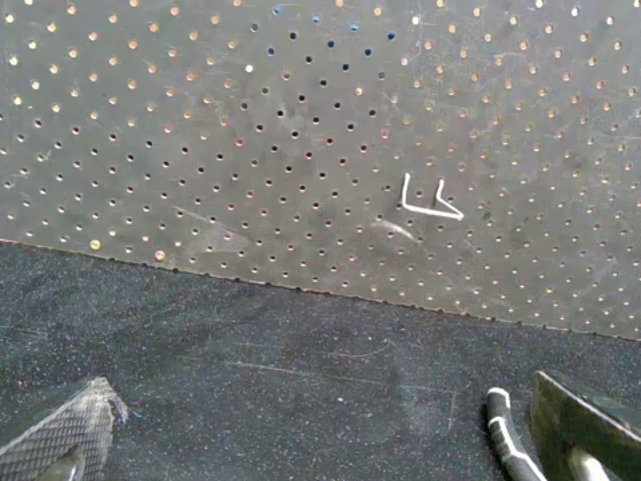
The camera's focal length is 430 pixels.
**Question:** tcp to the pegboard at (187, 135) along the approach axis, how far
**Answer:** Something like 23.7 centimeters.

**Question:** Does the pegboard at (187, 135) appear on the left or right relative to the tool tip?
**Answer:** Left, that's it.

